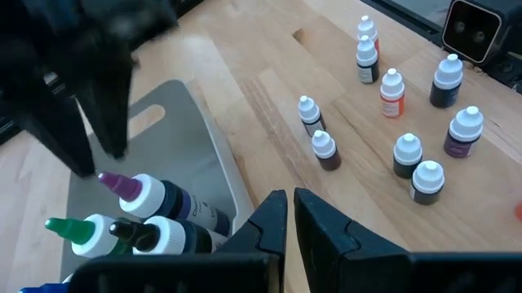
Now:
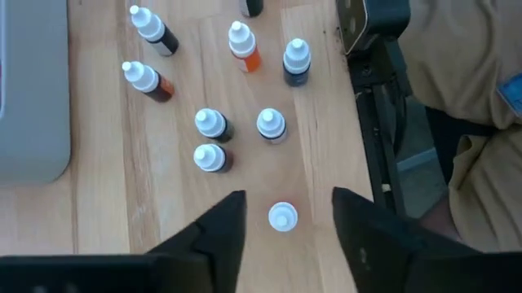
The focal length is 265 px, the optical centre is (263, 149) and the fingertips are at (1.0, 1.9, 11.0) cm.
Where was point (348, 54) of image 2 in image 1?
[484, 61]
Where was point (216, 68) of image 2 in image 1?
[369, 126]
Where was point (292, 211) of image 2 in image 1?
out of view
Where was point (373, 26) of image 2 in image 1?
[510, 16]
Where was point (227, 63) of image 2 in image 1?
[375, 119]
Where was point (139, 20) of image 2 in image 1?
[305, 106]
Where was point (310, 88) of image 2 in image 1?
[463, 102]
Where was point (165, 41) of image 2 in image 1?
[321, 120]
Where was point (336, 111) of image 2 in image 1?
[506, 106]
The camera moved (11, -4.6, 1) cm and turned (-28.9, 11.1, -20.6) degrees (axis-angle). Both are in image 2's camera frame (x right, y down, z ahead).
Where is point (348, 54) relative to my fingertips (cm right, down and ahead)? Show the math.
In image 1: (484, 61)
Lens distortion: small
With the camera's turn undone = (484, 61) rotated by (28.9, -11.1, 20.6) degrees = (489, -2)
Shift in x = 489 − 348 = 141 px
Pixels from centre = 489 − 263 = 226 px
Depth = (focal length × move right − pixels from centre × move ahead) / shift = (265 × 11 − 226 × 1) / 141 = (2915 − 226) / 141 = 2689 / 141 = 19.1 cm
Right of the camera = (x − centre x) × depth / focal length = (348 − 263) × 19.1 / 265 = 6.1 cm
Down from the camera = (y − centre y) × depth / focal length = (54 − 149) × 19.1 / 265 = -6.8 cm
Offset = (right, down, depth) − fingertips = (6.1, -6.8, 19.1) − (1.0, 1.9, 11.0) = (5.1, -8.7, 8.1) cm
Would the fingertips close on that exact spot? no
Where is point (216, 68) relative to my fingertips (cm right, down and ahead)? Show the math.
In image 1: (369, 126)
Lens distortion: small
With the camera's turn undone = (369, 126) rotated by (28.9, -11.1, 20.6) degrees = (351, 18)
Shift in x = 351 − 216 = 135 px
Pixels from centre = 351 − 263 = 88 px
Depth = (focal length × move right − pixels from centre × move ahead) / shift = (265 × 11 − 88 × 1) / 135 = (2915 − 88) / 135 = 2827 / 135 = 20.9 cm
Right of the camera = (x − centre x) × depth / focal length = (216 − 263) × 20.9 / 265 = -3.7 cm
Down from the camera = (y − centre y) × depth / focal length = (68 − 149) × 20.9 / 265 = -6.4 cm
Offset = (right, down, depth) − fingertips = (-3.7, -6.4, 20.9) − (1.0, 1.9, 11.0) = (-4.7, -8.3, 9.9) cm
Would the fingertips close on that exact spot? no
